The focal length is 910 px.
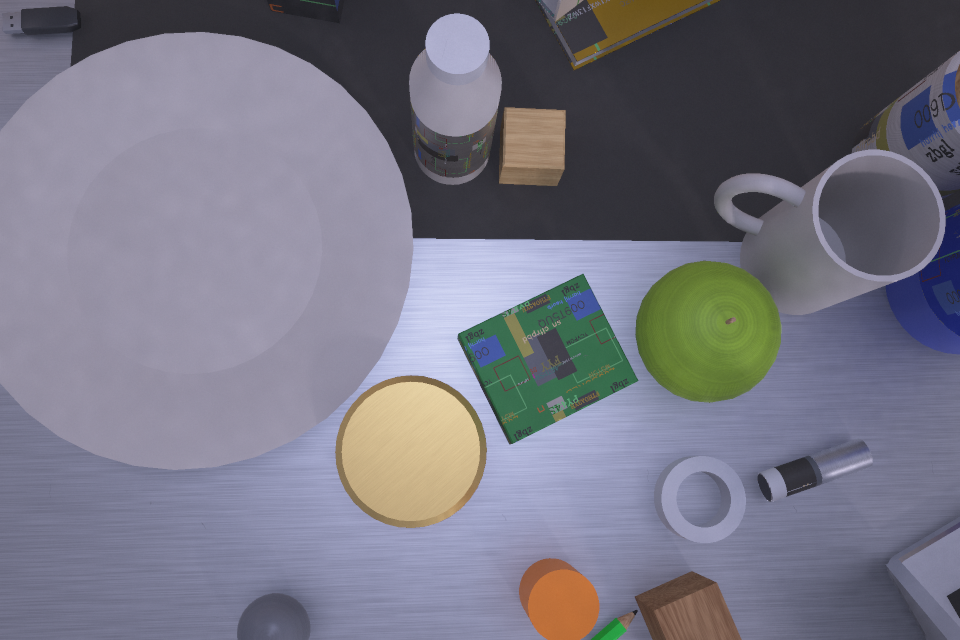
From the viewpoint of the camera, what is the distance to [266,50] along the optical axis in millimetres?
554

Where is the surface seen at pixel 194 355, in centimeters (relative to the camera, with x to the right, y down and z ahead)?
(-16.9, 2.1, 54.0)

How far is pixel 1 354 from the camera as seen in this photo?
1.712 feet

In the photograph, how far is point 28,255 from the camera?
538 mm

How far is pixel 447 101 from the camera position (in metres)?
0.45

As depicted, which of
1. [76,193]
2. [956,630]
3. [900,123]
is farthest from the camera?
[76,193]

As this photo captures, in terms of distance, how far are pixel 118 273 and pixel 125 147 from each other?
0.257 ft

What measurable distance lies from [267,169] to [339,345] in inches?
4.70

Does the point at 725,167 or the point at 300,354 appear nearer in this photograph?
the point at 300,354

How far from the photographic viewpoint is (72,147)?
1.799 ft

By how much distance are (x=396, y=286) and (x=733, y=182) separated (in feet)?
0.66

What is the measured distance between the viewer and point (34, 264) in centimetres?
53.8

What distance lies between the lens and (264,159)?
559 millimetres

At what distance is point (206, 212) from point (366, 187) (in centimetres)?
9.9

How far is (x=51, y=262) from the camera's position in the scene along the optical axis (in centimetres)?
54.1

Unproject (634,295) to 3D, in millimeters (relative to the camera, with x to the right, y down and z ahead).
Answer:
(95, -15, 563)

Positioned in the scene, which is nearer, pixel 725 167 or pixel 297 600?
pixel 297 600
